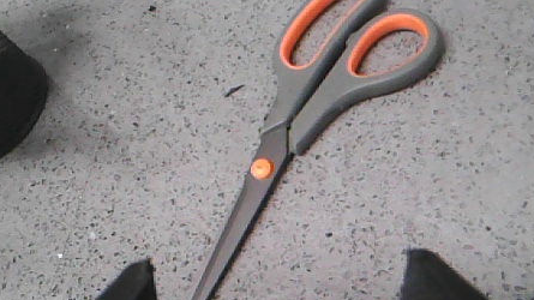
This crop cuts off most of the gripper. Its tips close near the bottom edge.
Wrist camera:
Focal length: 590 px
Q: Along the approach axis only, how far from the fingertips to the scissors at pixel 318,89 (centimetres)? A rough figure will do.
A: The scissors at pixel 318,89: 18 cm.
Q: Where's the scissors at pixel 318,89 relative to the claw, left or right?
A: Pretty sure it's right.
